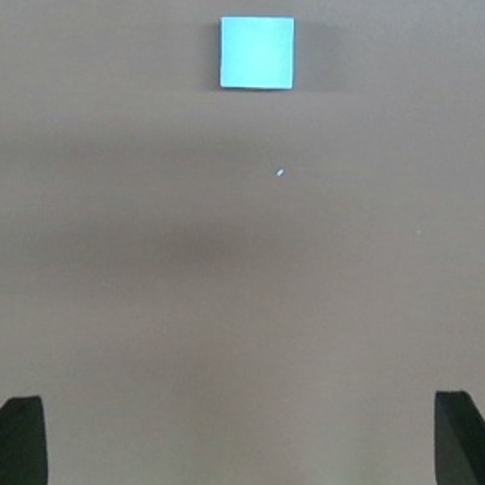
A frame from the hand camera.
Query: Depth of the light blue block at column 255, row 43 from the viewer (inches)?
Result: It's 21.7 in away.
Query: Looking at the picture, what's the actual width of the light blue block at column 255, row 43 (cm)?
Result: It measures about 6.0 cm.
